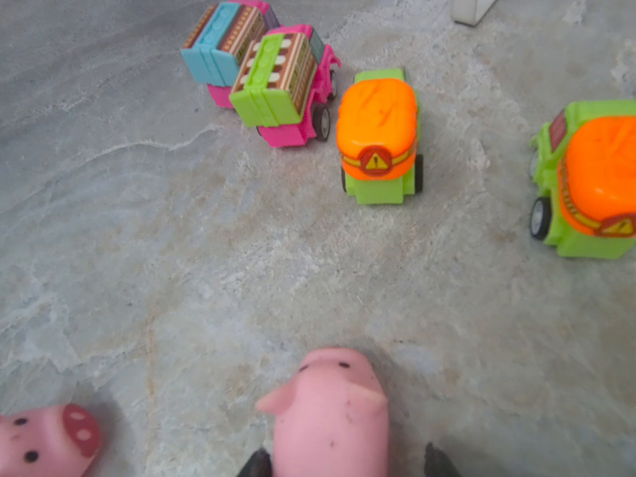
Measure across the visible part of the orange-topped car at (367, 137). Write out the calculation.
True size ≈ 2.5 cm
Edge pixels: (336, 140), (419, 134)
Size in the image = √((419 − 336)² + (140 − 134)²) = 83 px
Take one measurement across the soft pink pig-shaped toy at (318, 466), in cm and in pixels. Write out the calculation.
True size ≈ 2.8 cm
Edge pixels: (273, 475), (387, 453)
Size in the image = √((387 − 273)² + (475 − 453)²) = 116 px
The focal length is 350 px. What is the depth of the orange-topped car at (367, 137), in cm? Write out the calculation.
Distance from the camera = focal length × true size / size in the image = 350 × 2.5 / 83 = 10.5 cm
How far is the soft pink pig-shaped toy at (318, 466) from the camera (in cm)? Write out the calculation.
Distance from the camera = focal length × true size / size in the image = 350 × 2.8 / 116 = 8.4 cm
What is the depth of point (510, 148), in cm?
13.8
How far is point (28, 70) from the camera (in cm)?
21.2
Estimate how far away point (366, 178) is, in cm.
11.5
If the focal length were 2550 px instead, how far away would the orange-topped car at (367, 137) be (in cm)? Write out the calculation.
Distance from the camera = focal length × true size / size in the image = 2550 × 2.5 / 83 = 76.8 cm
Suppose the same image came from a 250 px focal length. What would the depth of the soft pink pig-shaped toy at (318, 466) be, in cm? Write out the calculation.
Distance from the camera = focal length × true size / size in the image = 250 × 2.8 / 116 = 6.0 cm
